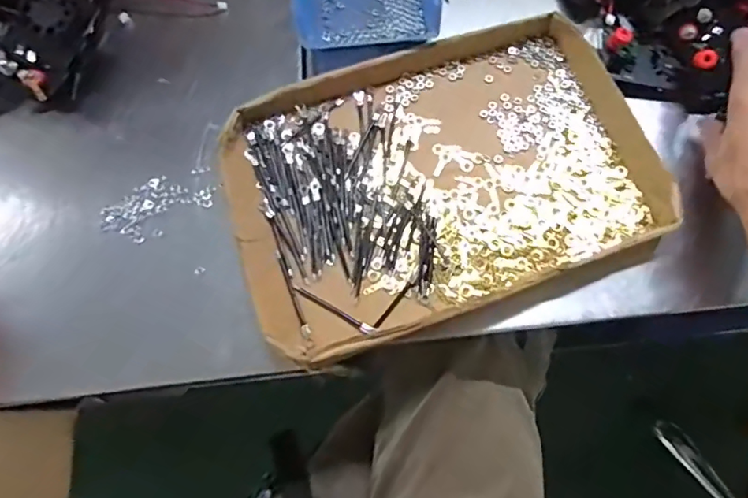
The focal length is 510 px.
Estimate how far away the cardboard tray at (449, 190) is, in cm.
43.2
